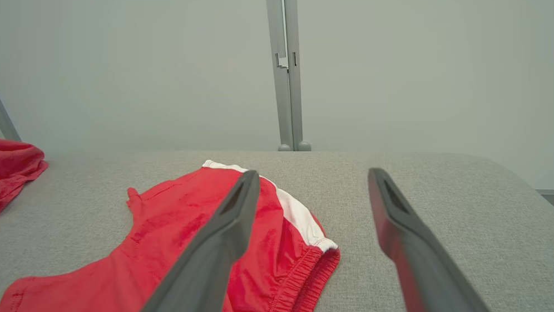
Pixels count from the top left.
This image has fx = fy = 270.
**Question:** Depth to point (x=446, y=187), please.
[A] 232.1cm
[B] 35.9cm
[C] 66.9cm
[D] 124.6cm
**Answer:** B

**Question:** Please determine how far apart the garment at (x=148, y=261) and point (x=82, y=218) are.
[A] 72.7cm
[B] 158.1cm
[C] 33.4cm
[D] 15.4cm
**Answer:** D

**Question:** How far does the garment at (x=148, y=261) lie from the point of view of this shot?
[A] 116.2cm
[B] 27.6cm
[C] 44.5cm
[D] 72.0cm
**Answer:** B

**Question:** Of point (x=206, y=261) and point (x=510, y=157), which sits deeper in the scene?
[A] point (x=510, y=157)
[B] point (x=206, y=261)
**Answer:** A

